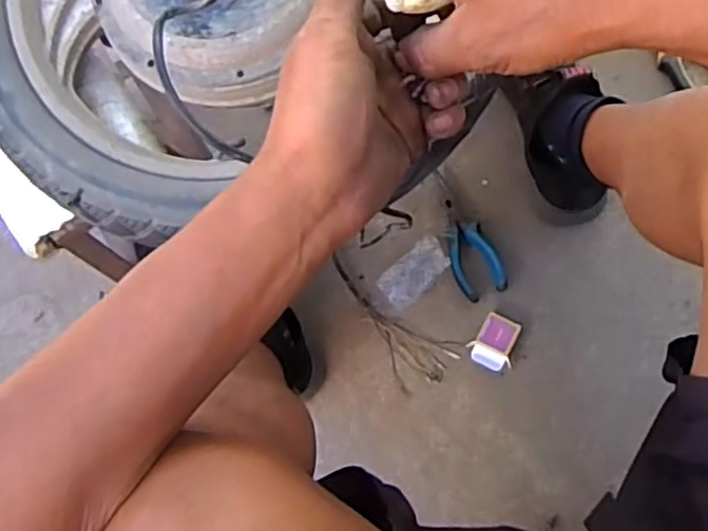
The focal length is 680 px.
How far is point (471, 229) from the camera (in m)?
0.782
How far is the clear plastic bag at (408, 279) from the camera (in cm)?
78.6
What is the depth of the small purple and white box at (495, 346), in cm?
76.0
